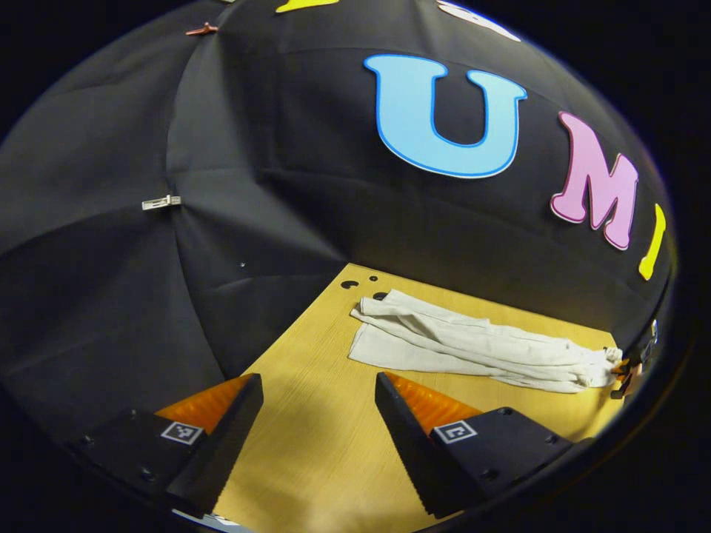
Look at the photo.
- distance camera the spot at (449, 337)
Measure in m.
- about 0.461 m
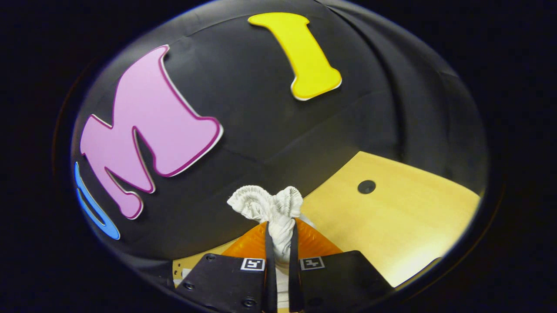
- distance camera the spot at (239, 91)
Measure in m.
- about 0.248 m
